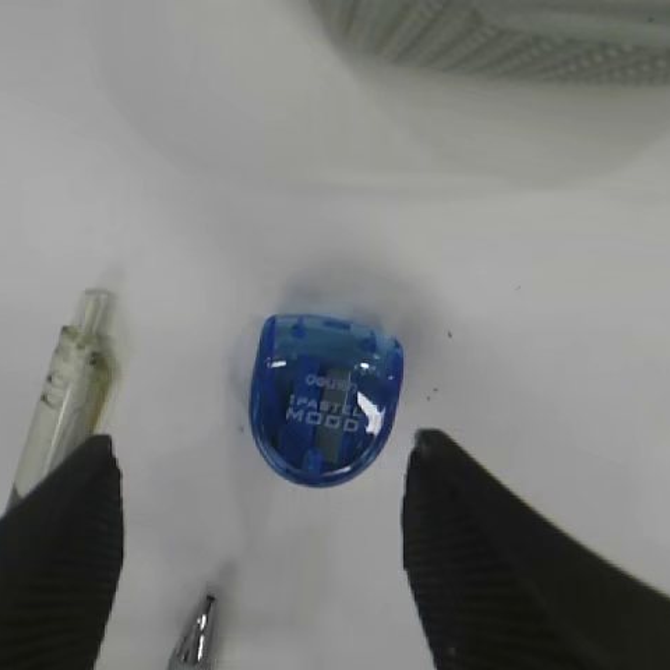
Question: I want to know the distance between the gripper fingertips and the basket seen at [515, 34].
(A) 80 mm
(B) 55 mm
Answer: (A) 80 mm

